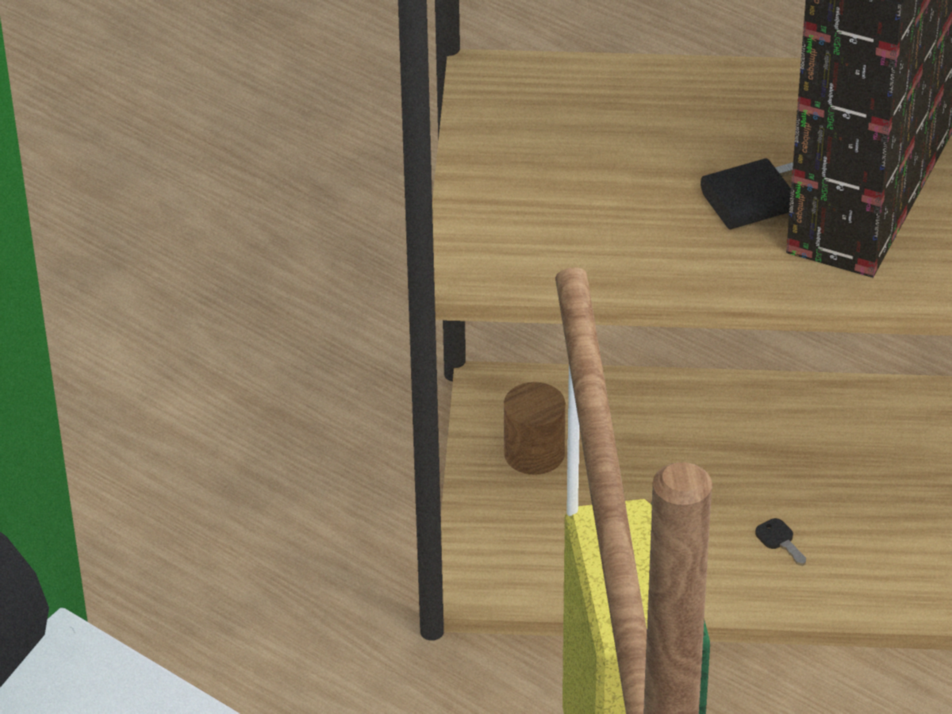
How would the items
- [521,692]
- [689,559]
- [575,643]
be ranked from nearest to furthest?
[689,559] < [575,643] < [521,692]

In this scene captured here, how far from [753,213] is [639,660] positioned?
1.224m

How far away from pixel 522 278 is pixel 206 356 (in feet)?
1.506

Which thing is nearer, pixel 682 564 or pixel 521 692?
pixel 682 564

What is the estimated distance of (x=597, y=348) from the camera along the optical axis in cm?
80.5

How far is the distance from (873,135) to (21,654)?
3.381 feet

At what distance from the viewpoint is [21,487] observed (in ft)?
3.514

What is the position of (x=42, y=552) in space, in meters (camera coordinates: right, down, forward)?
(-0.152, 0.069, 1.099)

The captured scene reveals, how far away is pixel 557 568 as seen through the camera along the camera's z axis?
215.4 centimetres

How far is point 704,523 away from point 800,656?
1475 mm

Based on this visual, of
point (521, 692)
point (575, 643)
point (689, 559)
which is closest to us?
point (689, 559)

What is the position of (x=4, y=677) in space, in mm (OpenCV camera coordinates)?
(-139, 94, 919)

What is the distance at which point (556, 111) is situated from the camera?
2.057m

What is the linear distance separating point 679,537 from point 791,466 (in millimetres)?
1578

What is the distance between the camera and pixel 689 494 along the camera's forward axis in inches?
25.56

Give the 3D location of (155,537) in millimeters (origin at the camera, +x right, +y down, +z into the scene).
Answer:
(-226, 127, 2198)

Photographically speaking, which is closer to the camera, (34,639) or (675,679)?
(675,679)

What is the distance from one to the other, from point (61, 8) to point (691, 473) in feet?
6.747

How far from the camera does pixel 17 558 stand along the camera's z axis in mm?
913

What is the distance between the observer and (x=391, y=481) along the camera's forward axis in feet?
7.336

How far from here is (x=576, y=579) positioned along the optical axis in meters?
0.860

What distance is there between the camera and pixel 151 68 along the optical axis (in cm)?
258.4

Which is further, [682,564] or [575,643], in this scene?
[575,643]
